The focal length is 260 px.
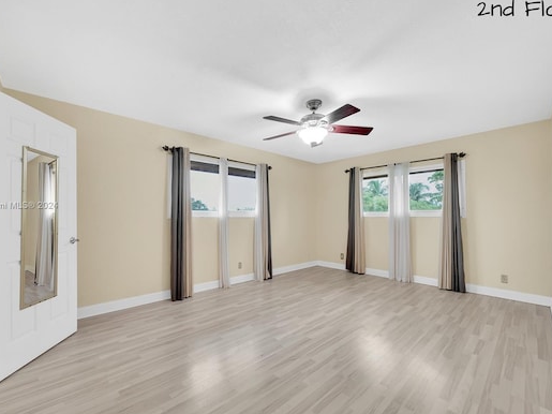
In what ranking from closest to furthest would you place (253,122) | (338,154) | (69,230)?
(69,230), (253,122), (338,154)

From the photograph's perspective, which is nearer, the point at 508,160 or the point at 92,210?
the point at 92,210

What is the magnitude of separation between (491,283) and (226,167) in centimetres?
460

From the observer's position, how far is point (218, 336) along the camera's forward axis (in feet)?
8.69

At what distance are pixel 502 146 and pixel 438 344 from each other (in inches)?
130

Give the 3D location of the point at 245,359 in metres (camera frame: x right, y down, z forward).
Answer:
(-0.27, 1.31, 2.22)

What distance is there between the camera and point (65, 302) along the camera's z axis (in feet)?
8.26

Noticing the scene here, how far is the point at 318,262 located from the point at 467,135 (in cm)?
390

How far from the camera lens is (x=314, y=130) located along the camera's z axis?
2.89 metres

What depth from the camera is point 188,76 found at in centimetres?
246

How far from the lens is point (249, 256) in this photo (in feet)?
16.3

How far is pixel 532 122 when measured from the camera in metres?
3.89

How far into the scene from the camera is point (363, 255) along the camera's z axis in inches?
220

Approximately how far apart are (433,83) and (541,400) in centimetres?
267

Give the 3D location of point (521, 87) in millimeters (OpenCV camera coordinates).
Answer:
(2530, -1240, 2815)

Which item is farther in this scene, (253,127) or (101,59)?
(253,127)

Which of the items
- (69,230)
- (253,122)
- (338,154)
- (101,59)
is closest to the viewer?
(101,59)

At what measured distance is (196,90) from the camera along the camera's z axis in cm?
273

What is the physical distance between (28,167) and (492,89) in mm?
4556

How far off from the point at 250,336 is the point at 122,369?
115 centimetres

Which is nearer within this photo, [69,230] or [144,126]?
[69,230]

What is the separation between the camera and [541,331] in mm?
2895

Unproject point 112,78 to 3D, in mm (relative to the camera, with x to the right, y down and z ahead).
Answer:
(-1625, -1263, 2466)
